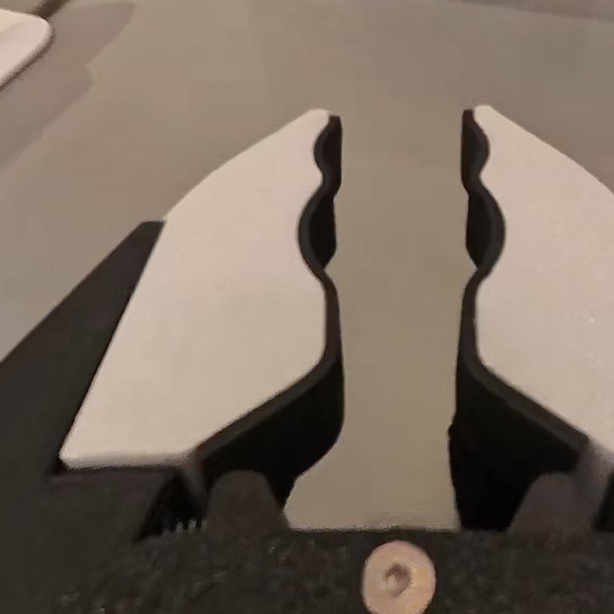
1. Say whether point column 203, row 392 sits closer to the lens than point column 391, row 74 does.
yes
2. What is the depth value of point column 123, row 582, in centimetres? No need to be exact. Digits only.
6
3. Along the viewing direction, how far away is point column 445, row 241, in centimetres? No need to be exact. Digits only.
25
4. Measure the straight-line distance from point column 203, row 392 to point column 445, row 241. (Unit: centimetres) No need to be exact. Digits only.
19
